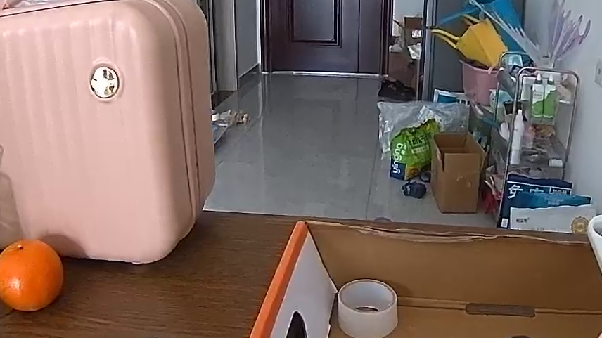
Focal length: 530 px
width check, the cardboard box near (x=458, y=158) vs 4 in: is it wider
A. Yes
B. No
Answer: A
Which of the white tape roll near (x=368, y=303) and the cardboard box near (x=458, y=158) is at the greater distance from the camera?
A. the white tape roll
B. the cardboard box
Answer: B
